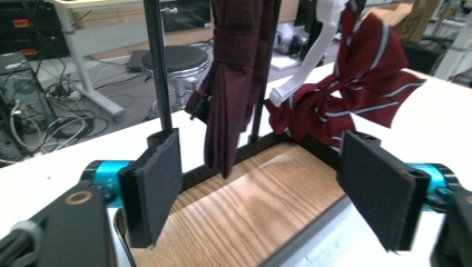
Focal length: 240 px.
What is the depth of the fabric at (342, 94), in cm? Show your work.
Actual size ~ 11.5 cm
Endpoints: (311, 133), (393, 34)
Size in pixels = sqrt((393 - 311)**2 + (133 - 34)**2) = 129 px
Depth = focal length * actual size / size in pixels = 240 * 11.5 / 129 = 21.4 cm
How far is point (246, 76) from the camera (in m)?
0.119
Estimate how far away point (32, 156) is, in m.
1.129
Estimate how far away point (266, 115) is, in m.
0.345
